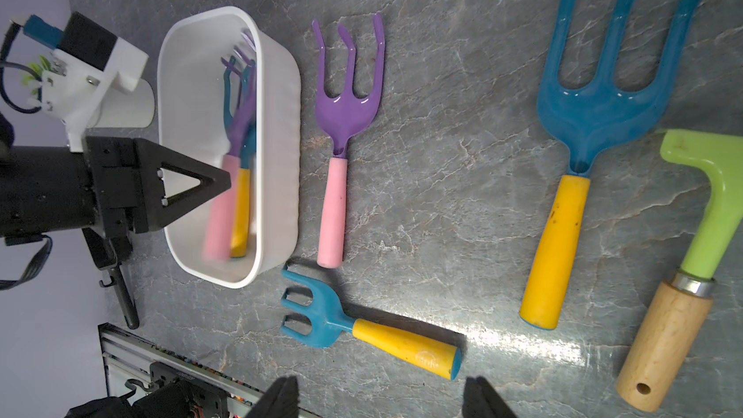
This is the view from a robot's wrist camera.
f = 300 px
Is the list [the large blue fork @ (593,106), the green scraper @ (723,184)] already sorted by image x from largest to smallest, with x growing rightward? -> no
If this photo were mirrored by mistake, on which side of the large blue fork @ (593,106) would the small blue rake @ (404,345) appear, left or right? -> right
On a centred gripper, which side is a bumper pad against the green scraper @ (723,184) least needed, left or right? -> left
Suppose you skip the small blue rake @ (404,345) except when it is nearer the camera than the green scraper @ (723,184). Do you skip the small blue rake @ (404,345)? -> yes
